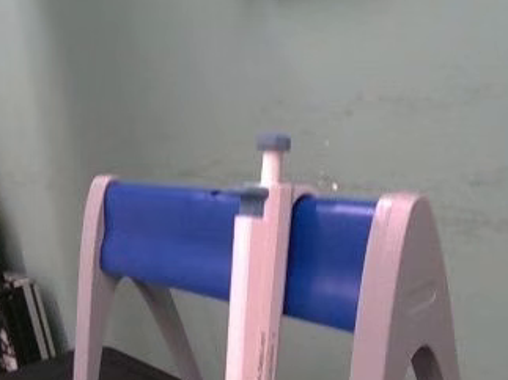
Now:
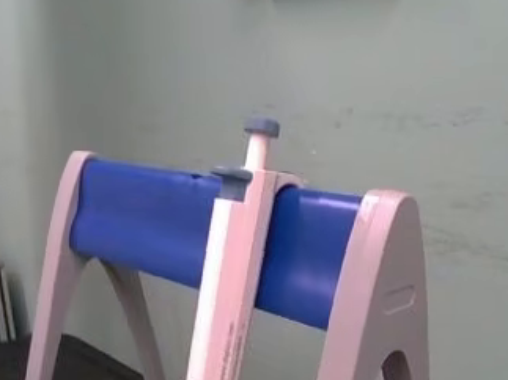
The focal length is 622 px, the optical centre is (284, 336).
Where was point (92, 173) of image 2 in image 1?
[115, 197]
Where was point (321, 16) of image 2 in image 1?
[321, 8]
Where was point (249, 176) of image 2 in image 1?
[265, 193]
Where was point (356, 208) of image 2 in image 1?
[371, 212]
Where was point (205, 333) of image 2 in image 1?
[238, 345]
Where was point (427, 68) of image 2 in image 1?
[431, 49]
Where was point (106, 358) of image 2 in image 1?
[144, 367]
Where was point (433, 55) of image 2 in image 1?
[436, 36]
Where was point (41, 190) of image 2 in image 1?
[65, 206]
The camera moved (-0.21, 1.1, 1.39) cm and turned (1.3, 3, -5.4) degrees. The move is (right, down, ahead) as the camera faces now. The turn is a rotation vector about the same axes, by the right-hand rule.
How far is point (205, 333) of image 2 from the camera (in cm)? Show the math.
In image 1: (238, 345)
Lens distortion: small
Corrected for the turn = (238, 345) rotated by (-1.3, -3, 5.4) degrees = (204, 353)
Shift in y = 353 - 333 = 20 px
Pixels from centre = 353 - 336 = 17 px
Depth = (focal length · move down - pixels from centre · move ahead) / shift = (622 · 1.1 - 17 · 1.39) / 20 = (684.2 - 23.63) / 20 = 660.57 / 20 = 33.0 cm
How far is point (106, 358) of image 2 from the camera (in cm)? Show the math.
In image 1: (144, 367)
Lens distortion: small
Corrected for the turn = (144, 367) rotated by (-1.3, -3, 5.4) degrees = (106, 367)
Shift in y = 367 - 358 = 9 px, too small to triangulate
Estimated depth ≈ 79.3 cm
